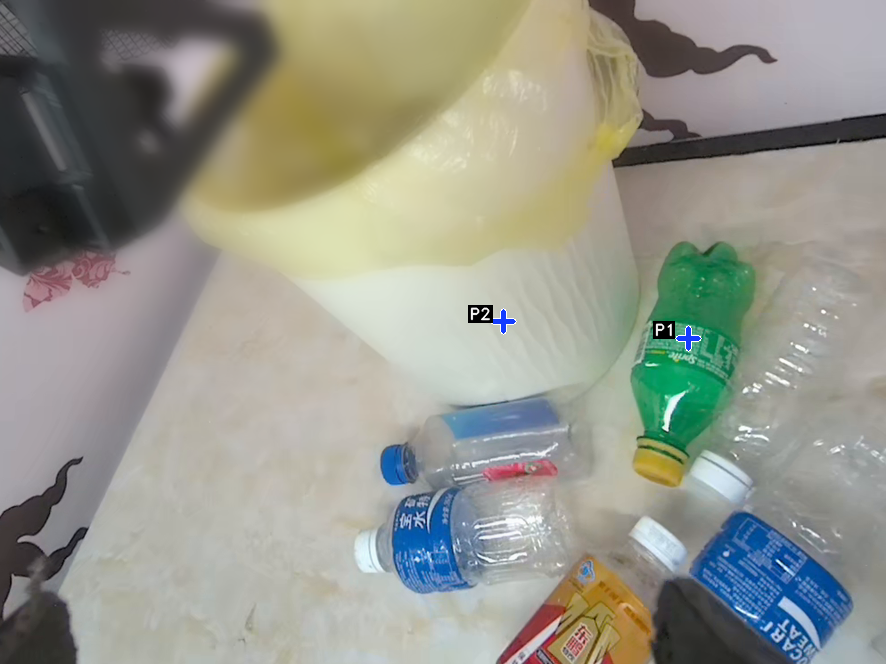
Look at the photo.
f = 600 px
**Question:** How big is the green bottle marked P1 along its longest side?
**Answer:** Around 163 millimeters long.

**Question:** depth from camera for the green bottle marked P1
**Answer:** 401 millimeters or so.

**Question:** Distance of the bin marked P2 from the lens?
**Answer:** 383 millimeters or so.

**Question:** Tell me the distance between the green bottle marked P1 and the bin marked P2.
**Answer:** Somewhere around 130 millimeters.

